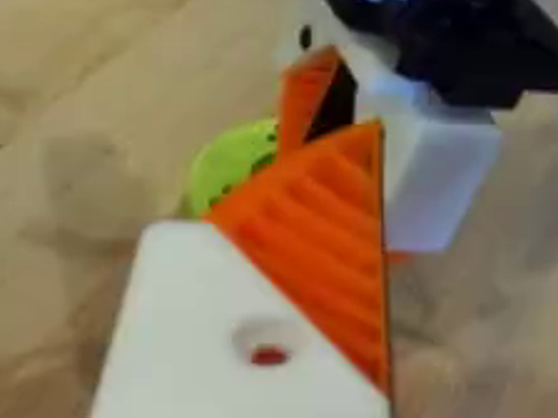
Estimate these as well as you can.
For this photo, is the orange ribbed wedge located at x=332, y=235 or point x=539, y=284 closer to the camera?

the orange ribbed wedge located at x=332, y=235

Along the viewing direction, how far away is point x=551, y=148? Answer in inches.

17.7 inches

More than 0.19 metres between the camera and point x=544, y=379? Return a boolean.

true

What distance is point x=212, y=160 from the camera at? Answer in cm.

40.4 centimetres

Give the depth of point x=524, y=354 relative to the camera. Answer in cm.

35.5 centimetres

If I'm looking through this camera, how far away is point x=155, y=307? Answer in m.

0.112 metres

